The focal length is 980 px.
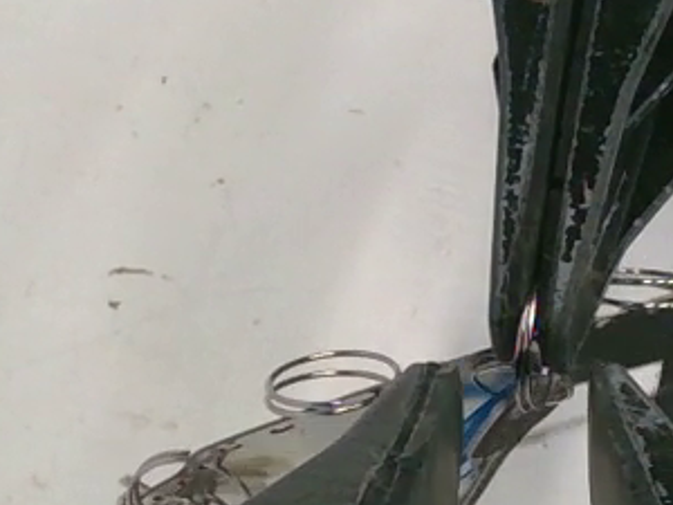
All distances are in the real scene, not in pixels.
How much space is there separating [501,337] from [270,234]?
0.998ft

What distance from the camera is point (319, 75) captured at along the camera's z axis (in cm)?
48.3

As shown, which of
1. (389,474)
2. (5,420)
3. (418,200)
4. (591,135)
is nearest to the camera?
(389,474)

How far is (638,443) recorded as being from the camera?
10.2cm

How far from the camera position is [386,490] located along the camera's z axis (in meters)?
0.094

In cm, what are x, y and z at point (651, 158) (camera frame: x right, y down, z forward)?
(5.7, -1.7, 17.1)

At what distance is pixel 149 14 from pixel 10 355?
7.07 inches

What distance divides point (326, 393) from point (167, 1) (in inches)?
8.63

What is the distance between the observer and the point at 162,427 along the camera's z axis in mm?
411

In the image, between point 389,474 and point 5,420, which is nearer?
point 389,474

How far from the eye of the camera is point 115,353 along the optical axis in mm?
426

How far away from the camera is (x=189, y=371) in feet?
1.380

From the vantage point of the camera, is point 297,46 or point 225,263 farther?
point 297,46

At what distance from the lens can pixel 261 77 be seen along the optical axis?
484mm

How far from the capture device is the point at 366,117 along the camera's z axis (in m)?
0.472

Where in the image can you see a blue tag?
[476,411]

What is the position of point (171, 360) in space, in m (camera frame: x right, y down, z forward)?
(-0.066, 0.045, 0.423)

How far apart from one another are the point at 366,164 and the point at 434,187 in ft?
0.108
